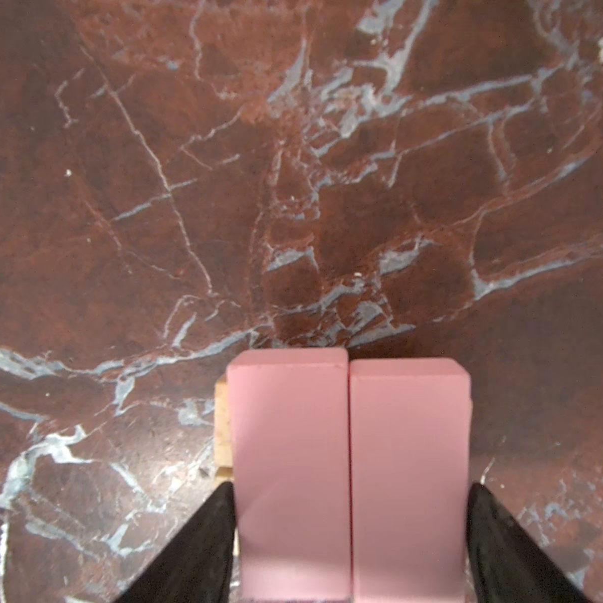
What lateral and vertical jog brings the TCP onto the line toward the pink block at pixel x=411, y=407?
A. right by 1.7 cm; down by 2.9 cm
B. right by 1.7 cm; up by 2.9 cm
B. right by 1.7 cm; up by 2.9 cm

